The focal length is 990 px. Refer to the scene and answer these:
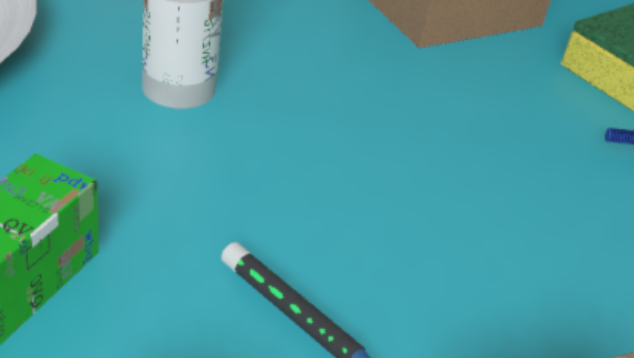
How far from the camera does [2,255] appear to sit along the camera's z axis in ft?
1.231

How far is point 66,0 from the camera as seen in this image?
628 millimetres

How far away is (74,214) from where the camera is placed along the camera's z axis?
41.3 centimetres

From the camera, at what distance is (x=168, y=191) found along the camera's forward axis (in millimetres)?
490
